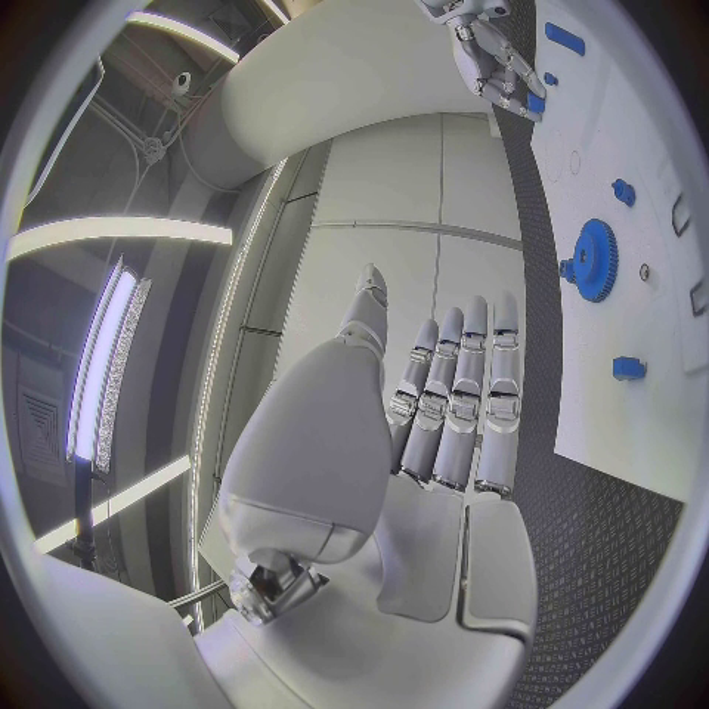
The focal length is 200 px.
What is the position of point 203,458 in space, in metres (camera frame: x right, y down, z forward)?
(-1.425, 0.762, 1.439)

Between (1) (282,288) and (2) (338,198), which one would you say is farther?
(1) (282,288)

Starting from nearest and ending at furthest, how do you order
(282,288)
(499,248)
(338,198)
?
1. (499,248)
2. (338,198)
3. (282,288)

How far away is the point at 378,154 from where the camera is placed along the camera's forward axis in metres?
1.122

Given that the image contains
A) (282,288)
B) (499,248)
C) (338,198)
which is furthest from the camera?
(282,288)

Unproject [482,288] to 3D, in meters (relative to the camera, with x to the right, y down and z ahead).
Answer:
(0.603, -0.259, 0.840)

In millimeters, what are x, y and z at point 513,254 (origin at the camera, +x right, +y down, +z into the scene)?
(791, -411, 789)

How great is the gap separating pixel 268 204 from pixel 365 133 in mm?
1086

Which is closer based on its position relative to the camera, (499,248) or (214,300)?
(499,248)

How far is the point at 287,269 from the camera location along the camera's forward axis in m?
1.646

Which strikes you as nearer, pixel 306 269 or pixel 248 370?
pixel 306 269

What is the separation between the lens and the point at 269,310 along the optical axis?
1.679 metres

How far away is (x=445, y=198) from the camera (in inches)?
36.92

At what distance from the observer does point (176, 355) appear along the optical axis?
56.61 inches

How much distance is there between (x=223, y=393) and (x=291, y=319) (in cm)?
104.7

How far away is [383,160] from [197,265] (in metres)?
1.789

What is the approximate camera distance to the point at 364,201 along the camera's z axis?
1.126 metres

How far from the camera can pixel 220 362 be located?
1.566 metres

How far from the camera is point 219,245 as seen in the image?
1510 mm

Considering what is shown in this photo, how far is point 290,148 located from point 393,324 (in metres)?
1.293

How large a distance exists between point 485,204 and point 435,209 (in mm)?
290

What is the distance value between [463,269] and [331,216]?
865 mm

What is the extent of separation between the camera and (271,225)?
1.783 metres
